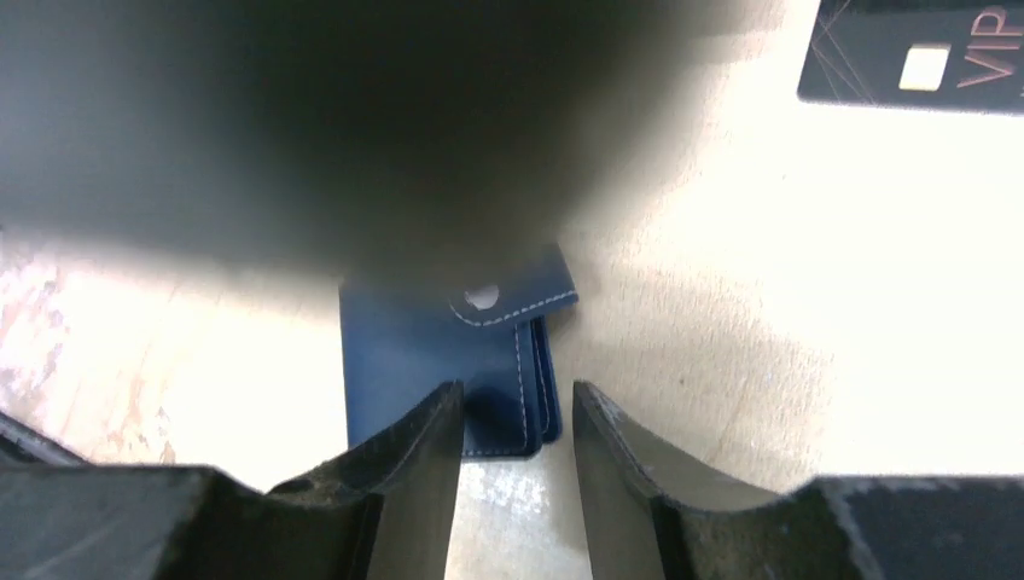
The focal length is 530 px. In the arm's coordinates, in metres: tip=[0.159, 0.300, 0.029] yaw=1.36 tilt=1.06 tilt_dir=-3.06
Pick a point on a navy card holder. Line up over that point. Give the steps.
Navy card holder: pixel (471, 338)
Going straight down, the gripper lands at: (520, 390)
Error right in the picture ≈ -0.016 m
Error up in the picture ≈ 0.015 m
Picture right, in the arm's axes = (cos(yaw), sin(yaw)) = (cos(1.36), sin(1.36)) = (0.209, 0.978)
Picture up, in the arm's axes = (-sin(yaw), cos(yaw)) = (-0.978, 0.209)
Move = error right * picture right + error up * picture up = -0.016 * (0.209, 0.978) + 0.015 * (-0.978, 0.209) = (-0.018, -0.013) m
Goal = tip + move = (0.159, 0.300) + (-0.018, -0.013) = (0.141, 0.287) m
Distance to move = sqrt((-0.018)^2 + (-0.013)^2) = 0.022 m
Already lined up (within 0.02 m)? 0.022 >= 0.02, so no
